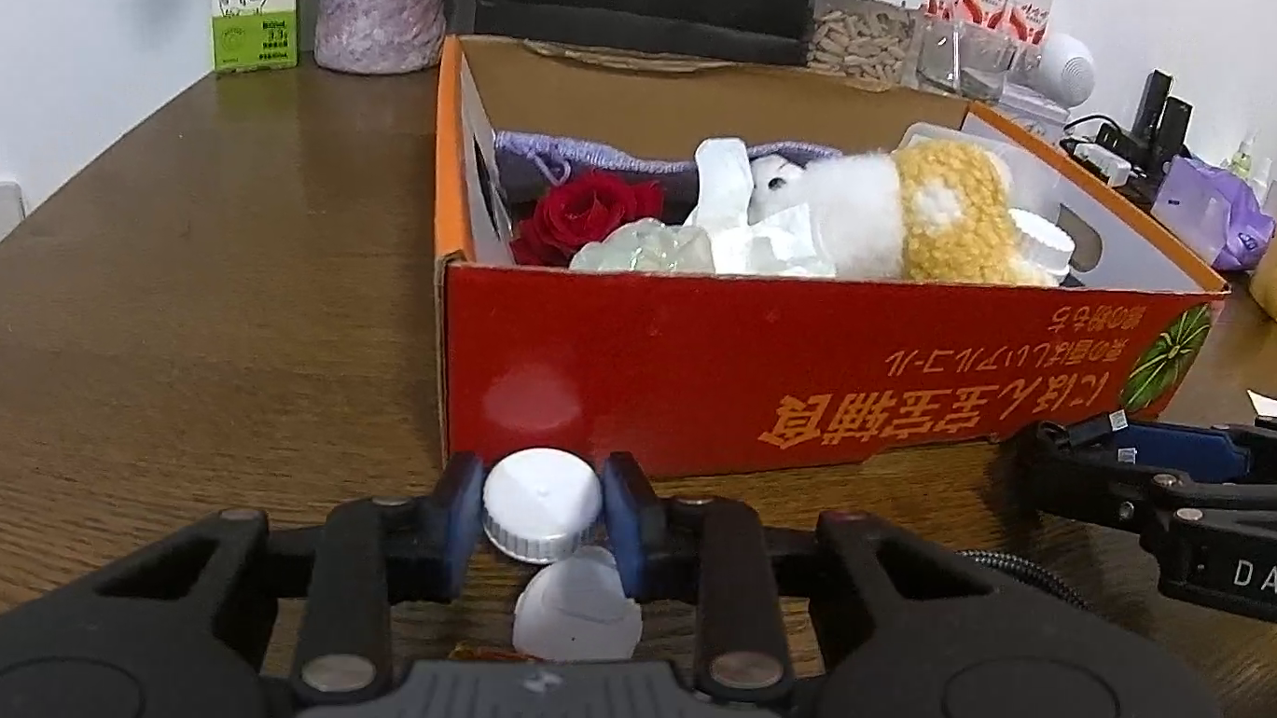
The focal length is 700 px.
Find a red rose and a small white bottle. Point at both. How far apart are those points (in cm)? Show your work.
Red rose: at (589, 211), depth ≈ 24.2 cm
Small white bottle: at (543, 504), depth ≈ 13.9 cm
Offset across the image ≈ 7.5 cm
Depth offset = 24.2 - 13.9 = 10.3 cm
Total distance = √(offset across the image² + depth offset²) = √(7.5² + 10.3²) = 12.7 cm
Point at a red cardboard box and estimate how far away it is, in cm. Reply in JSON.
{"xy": [783, 382], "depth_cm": 17.2}
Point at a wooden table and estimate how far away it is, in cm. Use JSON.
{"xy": [177, 306], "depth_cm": 24.5}
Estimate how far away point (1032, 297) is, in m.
0.166
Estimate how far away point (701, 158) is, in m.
0.234
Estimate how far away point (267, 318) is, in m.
0.245
